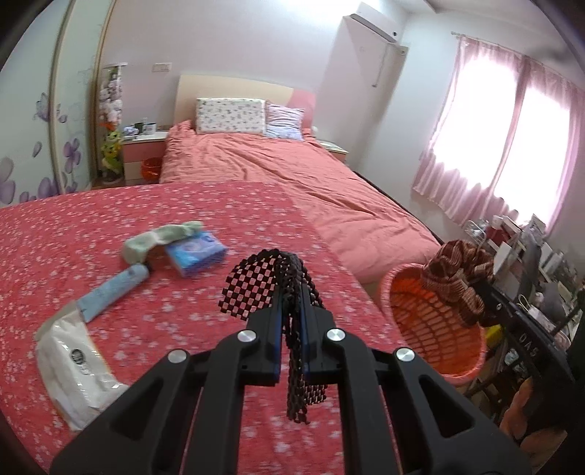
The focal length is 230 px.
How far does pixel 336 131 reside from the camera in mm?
2622

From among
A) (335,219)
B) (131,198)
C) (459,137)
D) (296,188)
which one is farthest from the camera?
(459,137)

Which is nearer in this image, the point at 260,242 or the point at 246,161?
the point at 260,242

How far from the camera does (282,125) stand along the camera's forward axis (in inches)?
79.82

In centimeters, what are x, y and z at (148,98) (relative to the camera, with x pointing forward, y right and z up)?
(144.9, -132.2, 130.4)

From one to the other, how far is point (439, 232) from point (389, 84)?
6.958 feet

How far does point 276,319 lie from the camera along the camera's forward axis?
0.288ft

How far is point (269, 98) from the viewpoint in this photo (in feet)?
6.326

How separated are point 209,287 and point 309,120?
8.041ft

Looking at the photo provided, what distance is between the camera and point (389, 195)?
2.758 meters

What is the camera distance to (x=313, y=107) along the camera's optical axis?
221.9cm

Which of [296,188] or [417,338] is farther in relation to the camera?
[296,188]

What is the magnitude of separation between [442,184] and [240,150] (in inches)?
82.69

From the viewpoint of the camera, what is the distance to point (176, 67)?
4.559ft

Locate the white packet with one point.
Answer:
[79,369]

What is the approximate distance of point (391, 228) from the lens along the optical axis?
108.0 centimetres

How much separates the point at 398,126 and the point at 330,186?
1.958m

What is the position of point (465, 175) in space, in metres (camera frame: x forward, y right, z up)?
(1.758, 1.806, 0.662)
